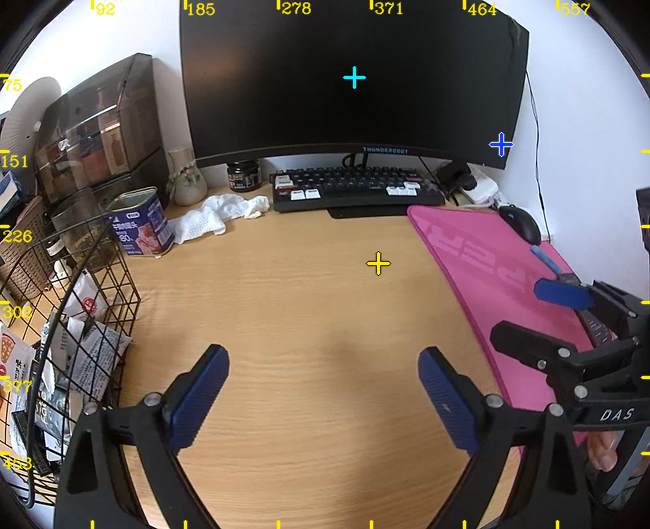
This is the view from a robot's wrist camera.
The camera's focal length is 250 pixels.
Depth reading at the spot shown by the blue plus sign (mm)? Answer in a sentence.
The spot shown by the blue plus sign sits 327 mm from the camera.
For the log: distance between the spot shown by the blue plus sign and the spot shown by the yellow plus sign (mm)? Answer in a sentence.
From the spot shown by the blue plus sign to the spot shown by the yellow plus sign it is 351 mm.
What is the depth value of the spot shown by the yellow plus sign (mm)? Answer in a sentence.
From the lens, the spot shown by the yellow plus sign is about 301 mm away.
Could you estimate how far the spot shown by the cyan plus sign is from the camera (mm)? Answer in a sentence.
Measured from the camera, the spot shown by the cyan plus sign is 243 mm away.
